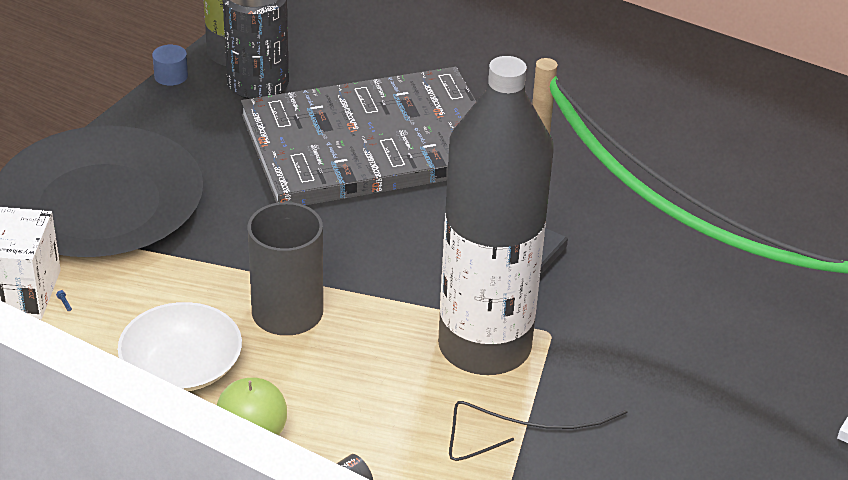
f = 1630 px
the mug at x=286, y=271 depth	1.5 metres
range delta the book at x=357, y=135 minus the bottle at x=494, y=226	0.4 metres
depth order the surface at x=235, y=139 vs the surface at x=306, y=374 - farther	the surface at x=235, y=139
